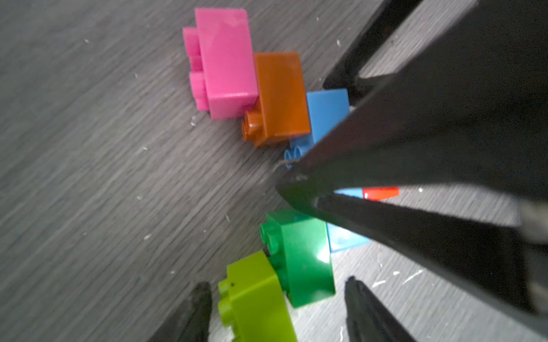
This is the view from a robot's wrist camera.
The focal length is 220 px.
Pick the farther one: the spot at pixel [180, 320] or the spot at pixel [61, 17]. the spot at pixel [61, 17]
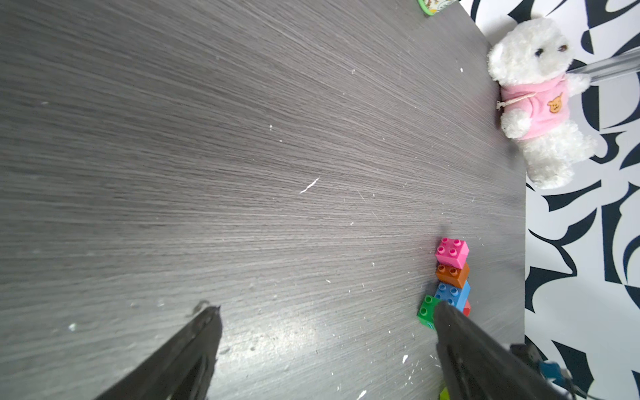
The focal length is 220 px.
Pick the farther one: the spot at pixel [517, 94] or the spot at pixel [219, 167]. the spot at pixel [517, 94]
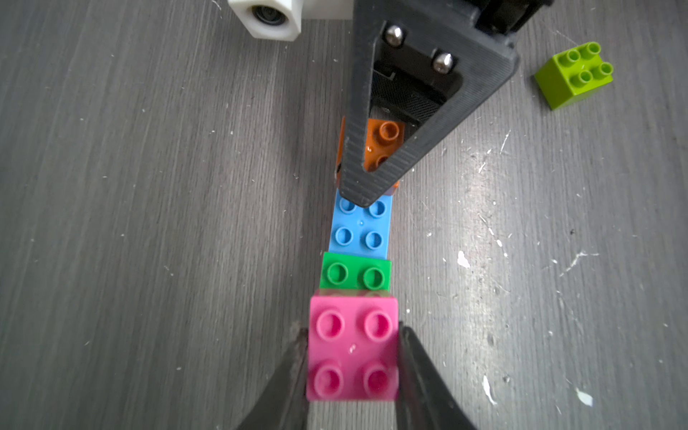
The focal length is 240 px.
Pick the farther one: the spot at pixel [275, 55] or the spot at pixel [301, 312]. the spot at pixel [275, 55]
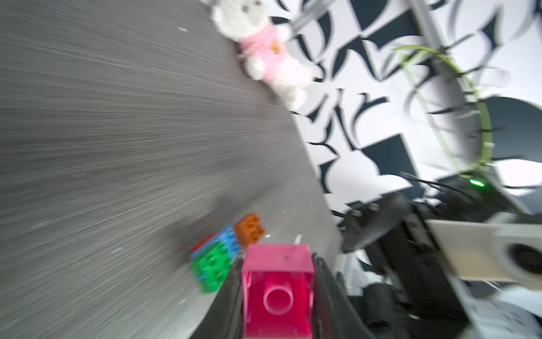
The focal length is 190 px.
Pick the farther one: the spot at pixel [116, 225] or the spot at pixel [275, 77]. the spot at pixel [275, 77]
